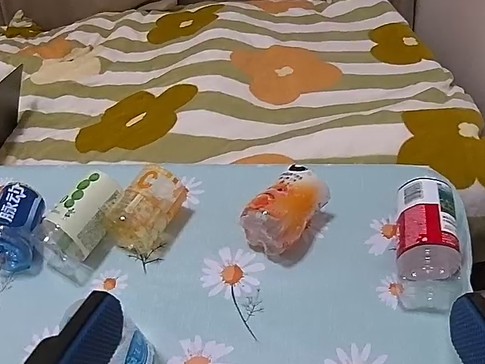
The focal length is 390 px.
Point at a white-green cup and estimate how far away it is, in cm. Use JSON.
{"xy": [80, 220], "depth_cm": 36.1}
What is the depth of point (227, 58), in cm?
99.6
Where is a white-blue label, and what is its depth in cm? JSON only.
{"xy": [133, 360], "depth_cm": 26.6}
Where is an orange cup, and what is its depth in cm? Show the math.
Pixel: (286, 211)
Edges: (250, 245), (318, 177)
Size in the image = sqrt((318 - 250)^2 + (245 - 177)^2) = 96 px
Real size ≈ 9.8 cm
Depth = focal length * real size / size in the image = 390 * 9.8 / 96 = 39.8 cm
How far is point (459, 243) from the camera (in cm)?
36.3
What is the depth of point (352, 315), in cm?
35.1
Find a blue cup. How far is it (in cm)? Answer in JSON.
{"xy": [12, 224], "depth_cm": 34.9}
